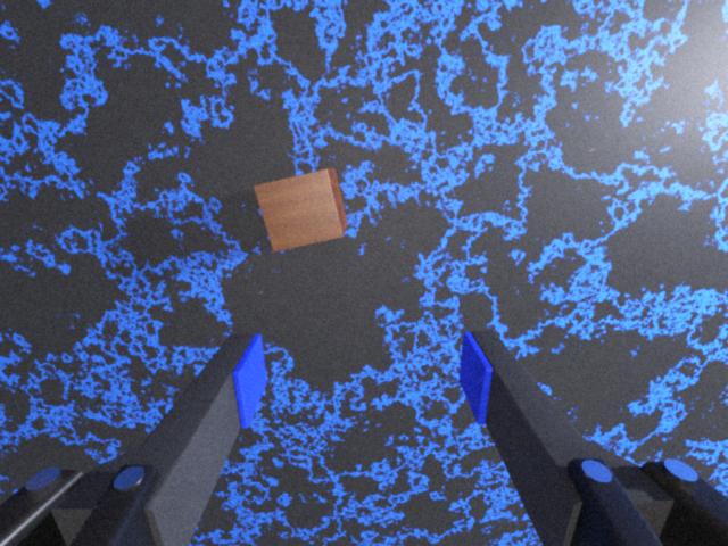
how much deeper in the frame is the point at (x=163, y=224) than the block at (x=303, y=209) Answer: 5.4 centimetres.
Quick one: the point at (x=697, y=377) or the point at (x=504, y=26), which is farther out from the camera? Answer: The point at (x=697, y=377).
How long would a straight line from the block at (x=303, y=209) to the point at (x=303, y=398) be? Answer: 17.3 centimetres.
Determine whether the point at (x=208, y=122) or the point at (x=303, y=398) is closer to the camera. Answer: The point at (x=208, y=122).
How far away does the point at (x=705, y=97) sit from the point where this was shot? Answer: 21.6 centimetres.
I'd like to know the distance between the point at (x=697, y=377) and the point at (x=504, y=26). Answer: 31.2 centimetres.
